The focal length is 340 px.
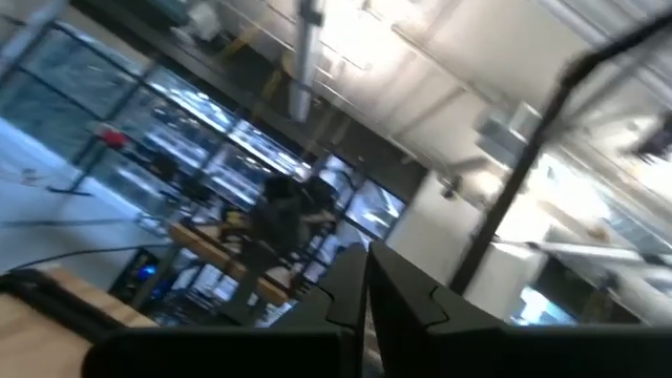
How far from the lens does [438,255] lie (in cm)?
457.4

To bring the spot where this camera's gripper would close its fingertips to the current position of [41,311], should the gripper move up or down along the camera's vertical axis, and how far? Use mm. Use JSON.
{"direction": "down", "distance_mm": 193}

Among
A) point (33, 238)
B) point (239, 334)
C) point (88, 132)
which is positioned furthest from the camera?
point (88, 132)

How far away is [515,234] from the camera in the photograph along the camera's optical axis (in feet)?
12.448

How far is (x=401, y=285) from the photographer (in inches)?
2.93

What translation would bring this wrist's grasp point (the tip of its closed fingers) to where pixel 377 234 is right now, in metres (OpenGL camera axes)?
(0.528, -0.559, -4.556)

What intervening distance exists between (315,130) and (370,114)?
0.773 meters

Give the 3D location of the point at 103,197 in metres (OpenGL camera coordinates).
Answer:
(-2.910, -0.068, -4.180)

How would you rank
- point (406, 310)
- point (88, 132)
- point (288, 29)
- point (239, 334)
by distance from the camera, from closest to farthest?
point (239, 334)
point (406, 310)
point (288, 29)
point (88, 132)

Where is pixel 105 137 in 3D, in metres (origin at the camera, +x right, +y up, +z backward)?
(-2.810, 0.669, -4.071)

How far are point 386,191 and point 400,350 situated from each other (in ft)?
15.475

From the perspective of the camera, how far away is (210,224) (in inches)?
92.58

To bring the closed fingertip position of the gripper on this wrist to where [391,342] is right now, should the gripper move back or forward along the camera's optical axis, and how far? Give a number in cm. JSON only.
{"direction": "back", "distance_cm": 3.1}

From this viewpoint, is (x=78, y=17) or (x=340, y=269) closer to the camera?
(x=340, y=269)

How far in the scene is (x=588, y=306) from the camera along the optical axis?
4.507 metres

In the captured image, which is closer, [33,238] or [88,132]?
[33,238]

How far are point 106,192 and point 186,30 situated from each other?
2313 mm

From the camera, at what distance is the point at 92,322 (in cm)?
62.6

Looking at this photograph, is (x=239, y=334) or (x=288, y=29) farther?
(x=288, y=29)

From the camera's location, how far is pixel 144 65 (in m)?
4.327

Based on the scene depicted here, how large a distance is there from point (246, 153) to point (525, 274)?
3.951m

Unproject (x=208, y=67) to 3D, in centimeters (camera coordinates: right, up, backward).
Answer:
(-171.1, 164.5, -446.4)

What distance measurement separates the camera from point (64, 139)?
411.6 cm

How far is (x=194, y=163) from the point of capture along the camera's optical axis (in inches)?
169.61

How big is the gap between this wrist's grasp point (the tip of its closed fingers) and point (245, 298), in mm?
676

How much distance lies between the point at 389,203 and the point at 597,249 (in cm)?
238.4

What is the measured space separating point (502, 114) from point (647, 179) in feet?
4.062
